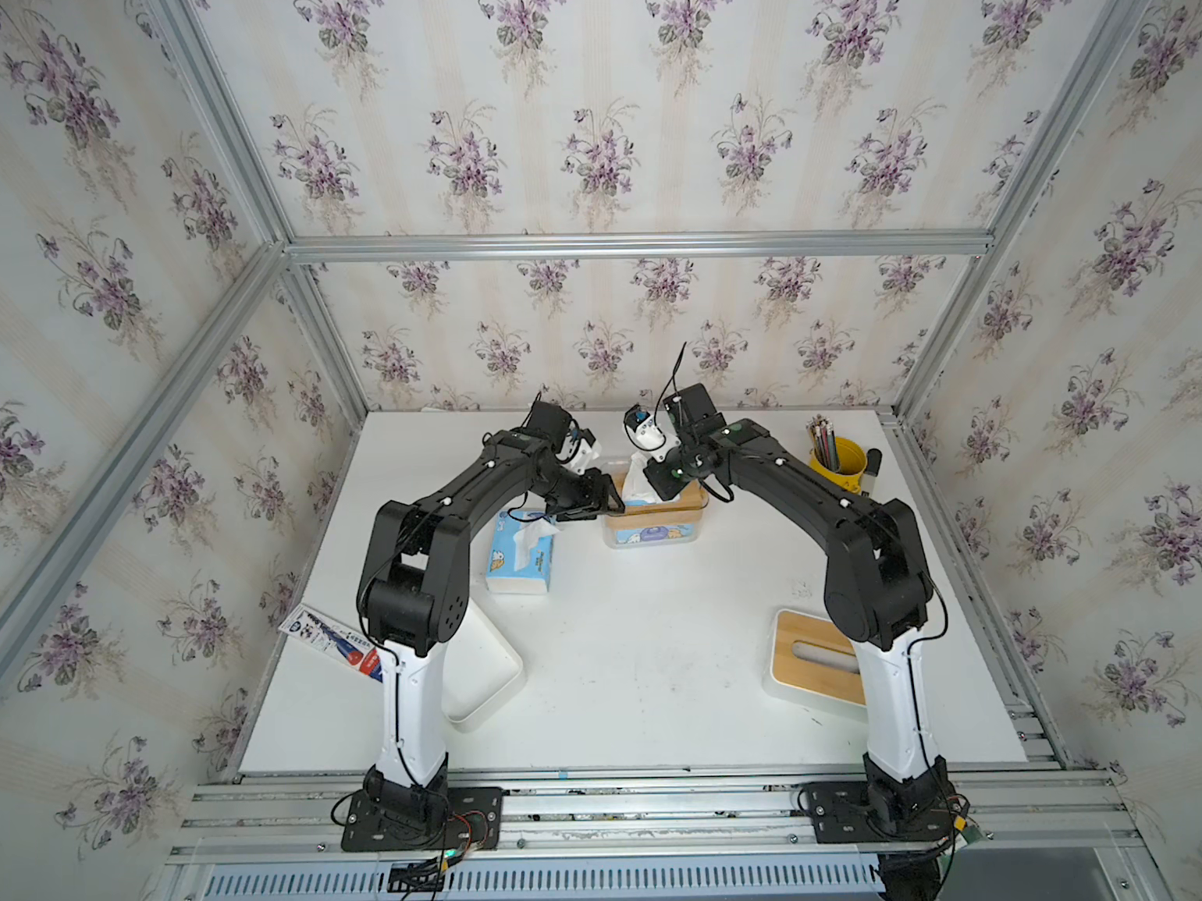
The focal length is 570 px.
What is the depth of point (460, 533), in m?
0.55
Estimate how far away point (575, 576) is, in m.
0.97
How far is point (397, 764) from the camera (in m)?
0.62
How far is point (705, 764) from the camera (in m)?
0.80
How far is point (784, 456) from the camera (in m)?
0.67
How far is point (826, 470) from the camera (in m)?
0.99
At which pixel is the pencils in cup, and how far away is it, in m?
(821, 433), 0.970 m
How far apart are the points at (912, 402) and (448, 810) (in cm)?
115.4
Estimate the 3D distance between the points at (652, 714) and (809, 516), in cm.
41.8
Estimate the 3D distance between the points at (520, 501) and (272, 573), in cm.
50.6
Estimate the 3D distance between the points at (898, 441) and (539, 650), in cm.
86.0
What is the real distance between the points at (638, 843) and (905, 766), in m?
0.35
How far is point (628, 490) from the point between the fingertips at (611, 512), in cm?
5.5
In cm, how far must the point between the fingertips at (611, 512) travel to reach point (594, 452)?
10.7
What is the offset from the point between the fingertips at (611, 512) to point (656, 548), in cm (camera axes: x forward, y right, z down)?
4.5, 7.8, 6.7
